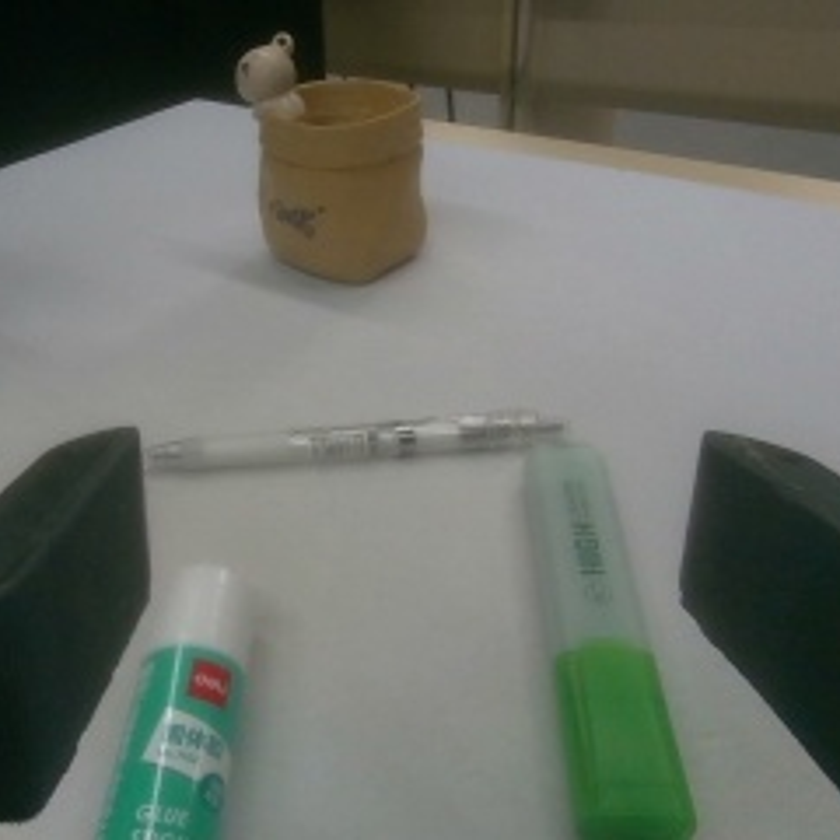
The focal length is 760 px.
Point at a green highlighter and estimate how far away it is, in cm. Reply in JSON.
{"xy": [628, 778], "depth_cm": 15.6}
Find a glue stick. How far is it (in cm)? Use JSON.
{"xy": [169, 789], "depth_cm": 15.2}
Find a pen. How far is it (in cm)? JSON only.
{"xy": [498, 428], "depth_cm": 27.2}
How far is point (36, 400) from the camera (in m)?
0.313
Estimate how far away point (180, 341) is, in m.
0.342
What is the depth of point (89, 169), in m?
0.541
